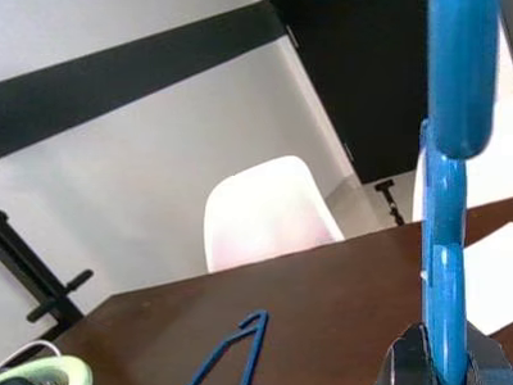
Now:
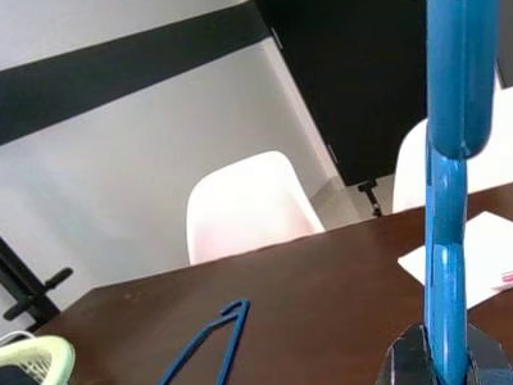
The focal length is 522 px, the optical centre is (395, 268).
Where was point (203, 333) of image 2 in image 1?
[221, 346]
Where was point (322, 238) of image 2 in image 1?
[342, 246]
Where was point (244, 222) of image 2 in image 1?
[262, 228]
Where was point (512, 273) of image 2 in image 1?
out of view
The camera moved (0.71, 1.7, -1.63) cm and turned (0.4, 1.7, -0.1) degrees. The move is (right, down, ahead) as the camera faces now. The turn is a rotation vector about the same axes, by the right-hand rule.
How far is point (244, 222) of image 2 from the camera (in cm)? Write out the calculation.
Match in image 1: (262, 228)
Lens distortion: small
Corrected for the turn = (262, 228) rotated by (-0.4, -1.7, 0.1) degrees = (246, 231)
Shift in y = 231 − 222 = 9 px, too small to triangulate
Depth by eye ≈ 90.1 cm
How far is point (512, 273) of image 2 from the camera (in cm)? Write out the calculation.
Match in image 1: out of view, so can't triangulate
Depth by eye ≈ 39.9 cm
